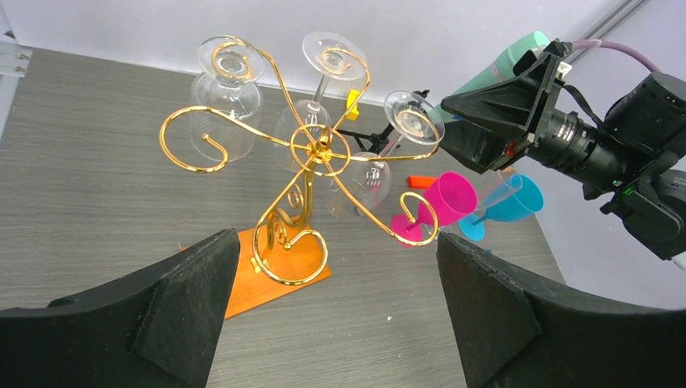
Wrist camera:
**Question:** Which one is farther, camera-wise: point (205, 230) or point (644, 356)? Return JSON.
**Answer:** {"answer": "point (205, 230)"}

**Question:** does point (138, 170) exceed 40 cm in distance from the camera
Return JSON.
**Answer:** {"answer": true}

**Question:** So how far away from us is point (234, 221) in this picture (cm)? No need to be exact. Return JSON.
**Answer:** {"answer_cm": 59}

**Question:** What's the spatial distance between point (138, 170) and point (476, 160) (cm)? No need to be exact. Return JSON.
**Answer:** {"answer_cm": 51}

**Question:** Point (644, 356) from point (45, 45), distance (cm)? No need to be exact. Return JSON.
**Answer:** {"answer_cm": 85}

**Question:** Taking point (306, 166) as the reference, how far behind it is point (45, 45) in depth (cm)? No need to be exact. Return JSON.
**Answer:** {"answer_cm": 30}

